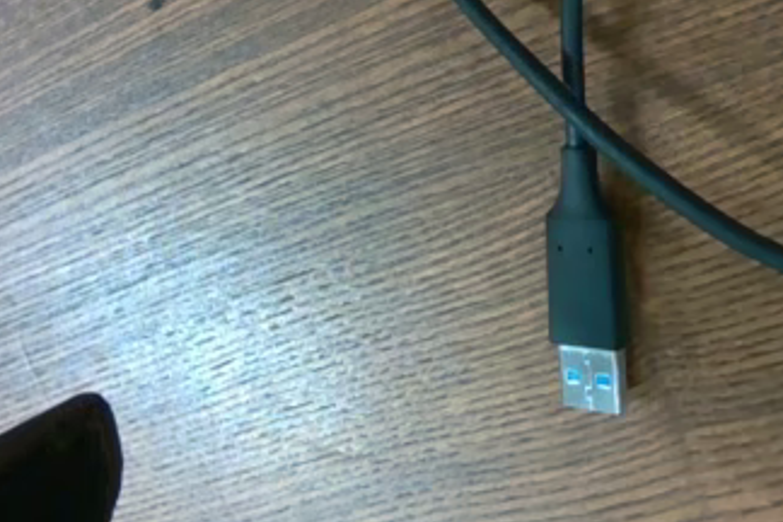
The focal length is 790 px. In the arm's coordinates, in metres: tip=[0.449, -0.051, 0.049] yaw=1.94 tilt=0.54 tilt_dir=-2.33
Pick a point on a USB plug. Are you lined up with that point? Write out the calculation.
USB plug: pixel (588, 308)
Where the gripper would land: (571, 353)
Offset right in the image: about 0.003 m
Offset up in the image: about 0.008 m
Image right, in the arm's axes = (cos(yaw), sin(yaw)) = (cos(1.94), sin(1.94)) = (-0.361, 0.933)
Image up, in the arm's axes = (-sin(yaw), cos(yaw)) = (-0.933, -0.361)
Move = offset right * image right + offset up * image up = 0.003 * (-0.361, 0.933) + 0.008 * (-0.933, -0.361) = (-0.009, 0.000) m
Target = tip + move = (0.449, -0.051) + (-0.009, 0.000) = (0.440, -0.051) m
Distance to move = sqrt((-0.009)^2 + 0.000^2) = 0.009 m
Lined up (within 0.02 m)? 0.009 < 0.02, so yes
